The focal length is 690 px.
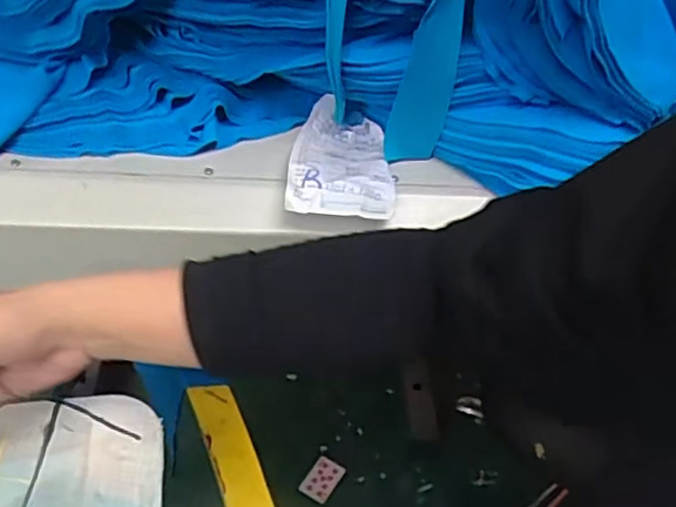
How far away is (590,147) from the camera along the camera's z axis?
482 mm

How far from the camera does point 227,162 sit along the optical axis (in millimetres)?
519

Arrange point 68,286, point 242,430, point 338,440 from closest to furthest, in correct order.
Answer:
point 68,286, point 242,430, point 338,440

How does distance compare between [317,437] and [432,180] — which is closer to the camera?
[432,180]

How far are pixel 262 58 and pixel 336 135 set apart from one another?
0.268 ft

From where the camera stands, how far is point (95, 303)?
41.7 centimetres

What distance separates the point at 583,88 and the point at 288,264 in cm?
22.9

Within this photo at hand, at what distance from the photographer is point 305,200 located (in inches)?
18.88

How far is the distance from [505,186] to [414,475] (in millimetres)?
1050

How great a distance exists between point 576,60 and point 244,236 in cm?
25.5

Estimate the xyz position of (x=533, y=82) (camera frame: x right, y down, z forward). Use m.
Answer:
(0.136, -0.119, 0.485)

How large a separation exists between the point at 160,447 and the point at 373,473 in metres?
1.006

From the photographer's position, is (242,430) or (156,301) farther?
(242,430)

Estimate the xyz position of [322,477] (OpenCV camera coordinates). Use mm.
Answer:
(-32, 453, 1408)

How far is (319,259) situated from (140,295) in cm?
11.4

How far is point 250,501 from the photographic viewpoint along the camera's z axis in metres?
0.624

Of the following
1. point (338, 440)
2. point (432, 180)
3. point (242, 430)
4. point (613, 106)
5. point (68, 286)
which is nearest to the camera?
point (68, 286)

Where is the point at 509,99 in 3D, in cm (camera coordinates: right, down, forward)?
(12.3, -11.0, 49.7)

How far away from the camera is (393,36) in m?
0.507

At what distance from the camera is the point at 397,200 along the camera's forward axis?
1.623 feet

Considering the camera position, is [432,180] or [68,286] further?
[432,180]

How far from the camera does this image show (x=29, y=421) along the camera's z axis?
1.621 ft

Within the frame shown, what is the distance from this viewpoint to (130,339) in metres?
0.427
